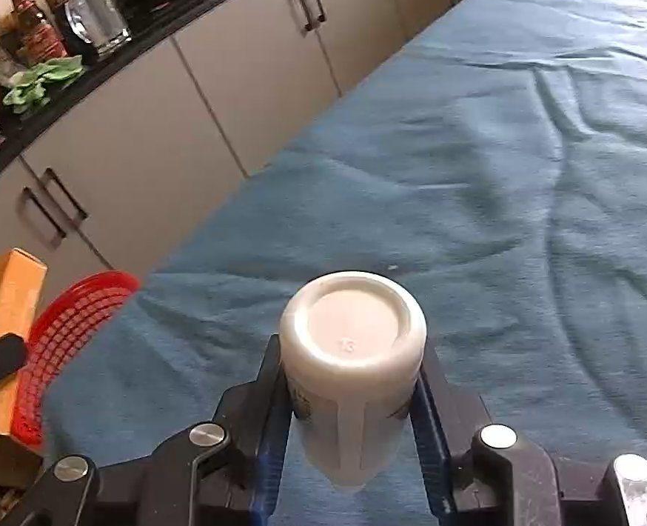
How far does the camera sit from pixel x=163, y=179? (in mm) 910
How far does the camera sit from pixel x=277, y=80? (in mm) 1048
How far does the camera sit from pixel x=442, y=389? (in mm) 94
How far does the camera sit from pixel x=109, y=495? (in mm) 68
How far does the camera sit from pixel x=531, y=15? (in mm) 397
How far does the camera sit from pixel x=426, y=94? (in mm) 345
